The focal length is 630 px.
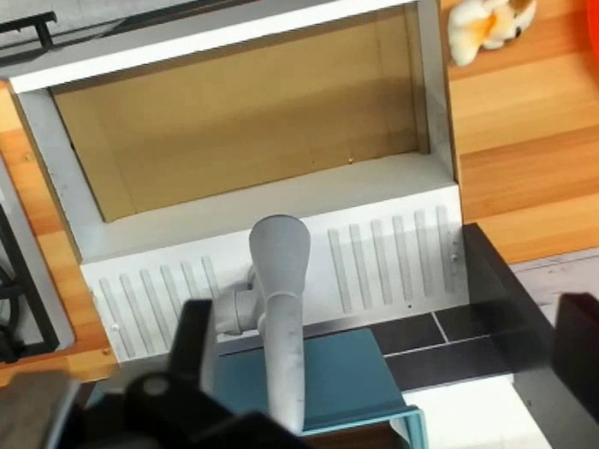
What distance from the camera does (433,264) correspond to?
0.555 meters

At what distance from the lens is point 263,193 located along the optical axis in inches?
23.98

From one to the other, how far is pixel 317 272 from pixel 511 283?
0.167m

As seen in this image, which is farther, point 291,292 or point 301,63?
point 301,63

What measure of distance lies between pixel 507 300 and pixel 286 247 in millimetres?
186

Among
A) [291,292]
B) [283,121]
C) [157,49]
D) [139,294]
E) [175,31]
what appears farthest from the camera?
[283,121]

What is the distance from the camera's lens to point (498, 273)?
47.4 cm

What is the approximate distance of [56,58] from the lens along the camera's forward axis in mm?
532

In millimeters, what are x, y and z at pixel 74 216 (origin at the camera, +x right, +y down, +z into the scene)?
(-202, -7, 560)

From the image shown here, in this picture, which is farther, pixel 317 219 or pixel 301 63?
pixel 301 63

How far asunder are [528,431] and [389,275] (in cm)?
16.8

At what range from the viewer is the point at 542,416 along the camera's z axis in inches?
17.01

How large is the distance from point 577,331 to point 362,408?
282 mm

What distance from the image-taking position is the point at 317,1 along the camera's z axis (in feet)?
1.630

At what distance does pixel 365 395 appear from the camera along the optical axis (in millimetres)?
428

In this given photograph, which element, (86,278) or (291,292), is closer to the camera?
(291,292)

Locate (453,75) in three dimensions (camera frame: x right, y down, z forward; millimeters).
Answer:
(117, -114, 490)

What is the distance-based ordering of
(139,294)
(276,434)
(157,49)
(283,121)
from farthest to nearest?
1. (283,121)
2. (139,294)
3. (157,49)
4. (276,434)

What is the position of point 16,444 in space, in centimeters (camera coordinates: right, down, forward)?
(-4.3, 3.4, 9.4)

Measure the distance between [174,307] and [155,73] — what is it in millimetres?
213

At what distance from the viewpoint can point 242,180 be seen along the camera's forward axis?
0.623 meters

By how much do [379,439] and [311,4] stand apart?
0.325 meters

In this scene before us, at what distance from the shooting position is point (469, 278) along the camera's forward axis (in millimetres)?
558
